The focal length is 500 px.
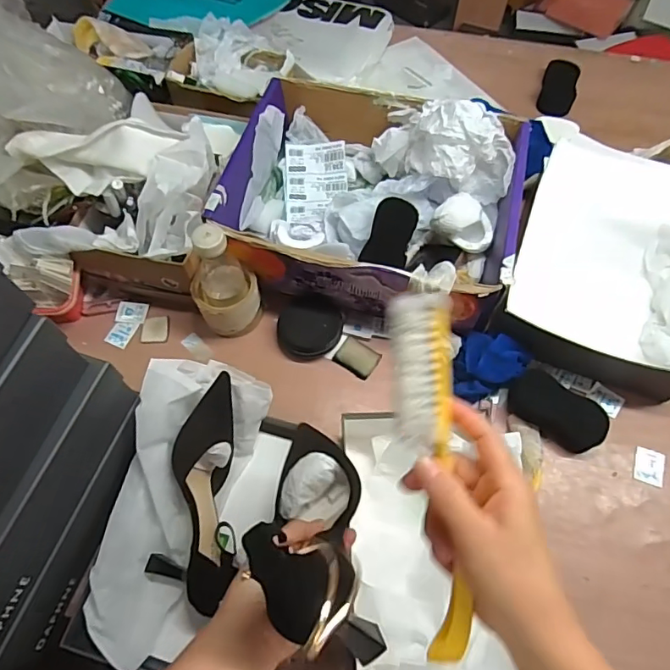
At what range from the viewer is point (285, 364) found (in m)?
0.736

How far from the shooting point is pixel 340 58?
961mm

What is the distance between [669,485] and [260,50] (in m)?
0.939

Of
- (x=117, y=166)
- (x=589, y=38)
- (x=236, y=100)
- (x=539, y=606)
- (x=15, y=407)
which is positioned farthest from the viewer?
(x=589, y=38)

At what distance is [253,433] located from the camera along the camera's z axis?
2.130 ft

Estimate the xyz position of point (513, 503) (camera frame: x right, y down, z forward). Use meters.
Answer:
(0.108, 0.102, 0.306)

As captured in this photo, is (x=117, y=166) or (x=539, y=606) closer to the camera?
(x=539, y=606)

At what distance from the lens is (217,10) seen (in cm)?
107.8

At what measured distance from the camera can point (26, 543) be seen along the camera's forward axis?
48.1 centimetres

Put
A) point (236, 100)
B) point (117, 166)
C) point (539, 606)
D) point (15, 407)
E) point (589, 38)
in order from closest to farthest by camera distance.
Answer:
point (539, 606)
point (15, 407)
point (117, 166)
point (236, 100)
point (589, 38)

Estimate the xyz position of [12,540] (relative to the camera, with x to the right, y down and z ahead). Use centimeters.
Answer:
(-29.2, 18.6, 46.0)

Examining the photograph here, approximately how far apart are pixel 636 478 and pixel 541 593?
0.459 m

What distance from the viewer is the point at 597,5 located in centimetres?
197.7

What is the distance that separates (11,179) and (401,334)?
0.636 metres

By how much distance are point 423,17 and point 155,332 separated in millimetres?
2151

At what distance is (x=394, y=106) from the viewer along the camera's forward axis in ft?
2.578

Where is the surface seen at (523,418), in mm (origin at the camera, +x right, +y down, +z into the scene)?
(256, 114, 688)

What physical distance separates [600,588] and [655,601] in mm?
61

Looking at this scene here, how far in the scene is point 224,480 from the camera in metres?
0.644

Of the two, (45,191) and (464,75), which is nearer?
(45,191)

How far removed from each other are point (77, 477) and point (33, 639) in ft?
0.586

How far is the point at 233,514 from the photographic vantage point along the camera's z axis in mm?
636
